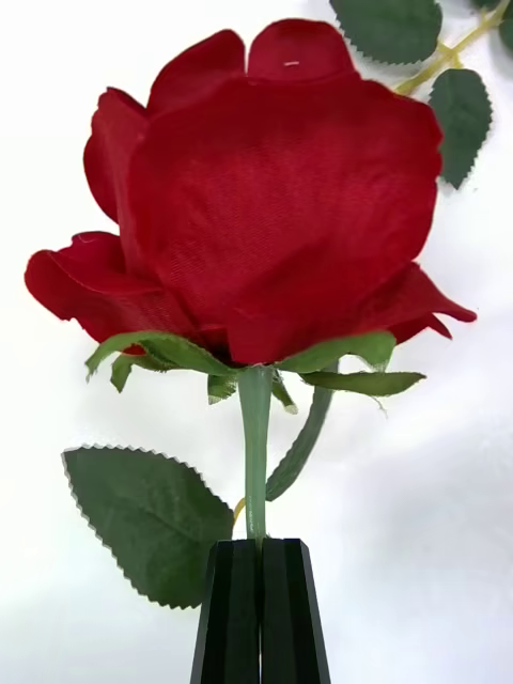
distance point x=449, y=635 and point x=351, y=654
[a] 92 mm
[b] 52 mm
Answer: b
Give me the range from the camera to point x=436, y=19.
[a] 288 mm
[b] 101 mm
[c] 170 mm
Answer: c
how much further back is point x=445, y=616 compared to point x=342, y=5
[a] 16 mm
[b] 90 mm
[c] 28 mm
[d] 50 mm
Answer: d
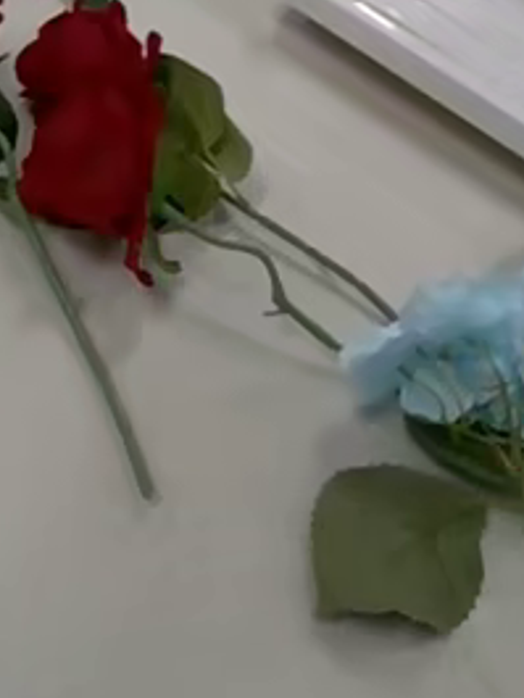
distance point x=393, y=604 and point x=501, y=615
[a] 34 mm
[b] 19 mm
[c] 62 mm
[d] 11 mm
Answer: c
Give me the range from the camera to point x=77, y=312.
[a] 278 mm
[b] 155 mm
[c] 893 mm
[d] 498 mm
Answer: d
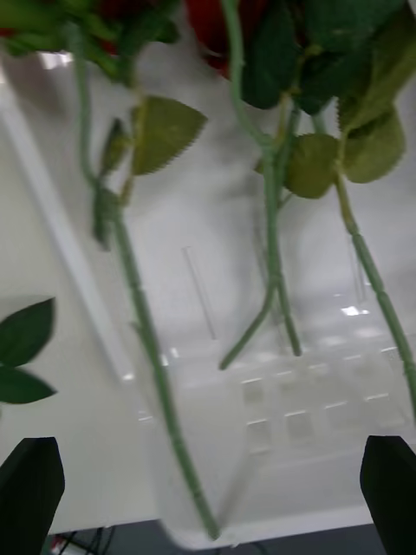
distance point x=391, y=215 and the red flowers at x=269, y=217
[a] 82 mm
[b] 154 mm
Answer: a
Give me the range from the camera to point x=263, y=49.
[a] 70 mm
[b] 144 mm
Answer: b
